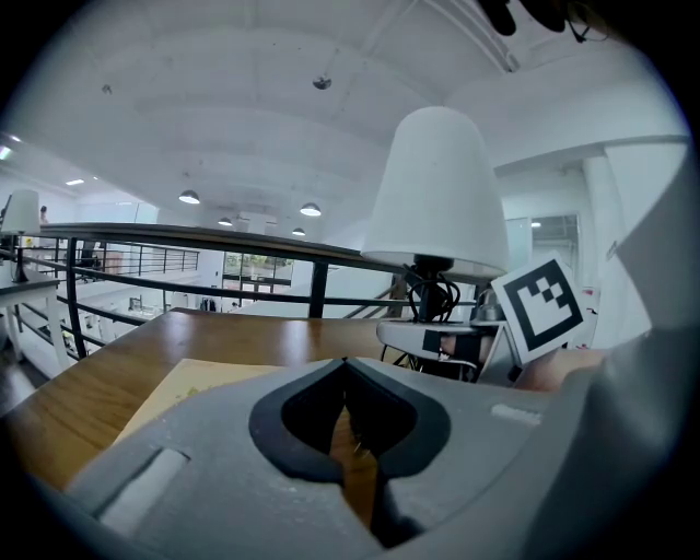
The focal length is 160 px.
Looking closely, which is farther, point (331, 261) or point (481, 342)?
point (331, 261)

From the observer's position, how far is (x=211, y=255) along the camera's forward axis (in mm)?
5452

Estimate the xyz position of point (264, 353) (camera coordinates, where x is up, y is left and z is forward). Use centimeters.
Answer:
(-15.9, 17.9, 30.7)

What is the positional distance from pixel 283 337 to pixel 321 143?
4083 millimetres

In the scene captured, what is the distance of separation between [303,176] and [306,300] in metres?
4.638

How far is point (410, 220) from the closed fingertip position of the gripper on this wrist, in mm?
109

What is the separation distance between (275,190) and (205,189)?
7.444ft

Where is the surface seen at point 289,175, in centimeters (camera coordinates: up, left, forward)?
(290.2, 167.9, 403.8)

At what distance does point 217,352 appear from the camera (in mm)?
263

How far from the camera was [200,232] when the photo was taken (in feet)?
1.628

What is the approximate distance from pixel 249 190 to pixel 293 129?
2932 millimetres

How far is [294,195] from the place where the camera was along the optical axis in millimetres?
4976

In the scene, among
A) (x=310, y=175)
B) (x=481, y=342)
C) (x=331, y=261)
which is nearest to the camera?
(x=481, y=342)

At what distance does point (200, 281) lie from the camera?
16.909 feet

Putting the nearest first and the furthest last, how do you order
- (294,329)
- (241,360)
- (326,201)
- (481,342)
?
(481,342), (241,360), (294,329), (326,201)

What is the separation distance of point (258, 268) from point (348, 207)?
4.666 m

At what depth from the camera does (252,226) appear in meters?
5.519

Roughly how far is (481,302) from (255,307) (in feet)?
7.261

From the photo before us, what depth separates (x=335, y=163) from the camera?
142.47 inches

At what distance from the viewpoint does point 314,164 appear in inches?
144.21

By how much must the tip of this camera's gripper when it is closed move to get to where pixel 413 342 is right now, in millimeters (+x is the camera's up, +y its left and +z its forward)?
(-5, -50, 27)

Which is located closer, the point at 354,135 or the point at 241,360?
the point at 241,360

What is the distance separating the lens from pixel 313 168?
150.57 inches

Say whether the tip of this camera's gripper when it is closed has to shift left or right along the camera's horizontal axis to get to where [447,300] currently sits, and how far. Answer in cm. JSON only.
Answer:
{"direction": "right", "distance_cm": 9.8}

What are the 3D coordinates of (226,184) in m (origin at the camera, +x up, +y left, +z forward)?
(2.960, 3.822, 4.040)

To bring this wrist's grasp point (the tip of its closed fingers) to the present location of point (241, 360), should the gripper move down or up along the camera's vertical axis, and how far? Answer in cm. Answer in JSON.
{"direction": "down", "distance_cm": 10.4}

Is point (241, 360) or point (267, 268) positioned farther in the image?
point (267, 268)
